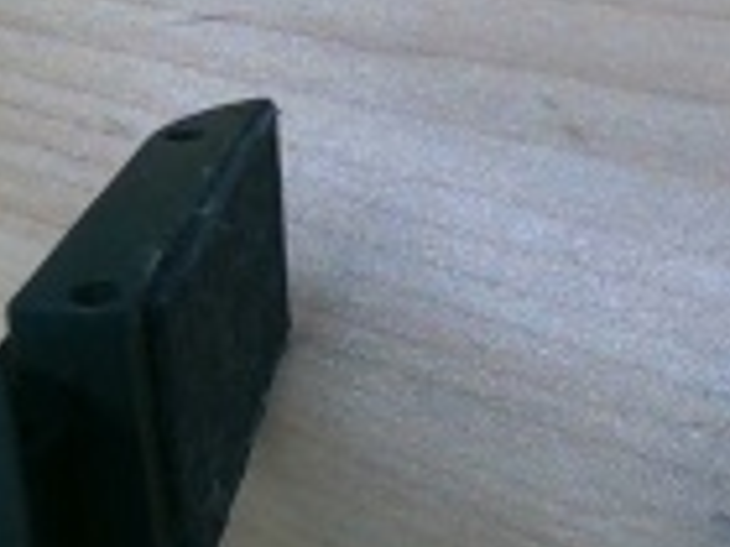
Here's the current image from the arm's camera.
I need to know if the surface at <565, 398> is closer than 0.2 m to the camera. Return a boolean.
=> True
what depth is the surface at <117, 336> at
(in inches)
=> 2.7 in.
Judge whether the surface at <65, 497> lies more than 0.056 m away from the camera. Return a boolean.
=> True
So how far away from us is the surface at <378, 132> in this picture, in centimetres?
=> 12.1 cm.
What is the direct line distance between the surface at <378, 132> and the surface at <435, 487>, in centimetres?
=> 3.8 cm.
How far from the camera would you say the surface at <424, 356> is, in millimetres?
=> 112 mm.
